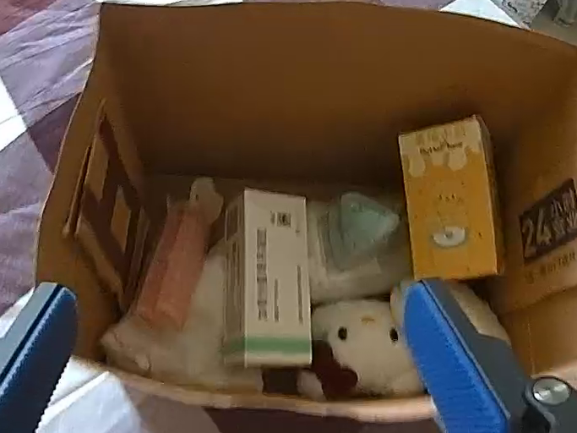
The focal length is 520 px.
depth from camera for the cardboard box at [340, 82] ~0.246 m
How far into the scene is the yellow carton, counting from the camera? ~0.249 m
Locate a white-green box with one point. [269, 276]
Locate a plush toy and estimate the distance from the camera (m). [361, 344], 0.252 m
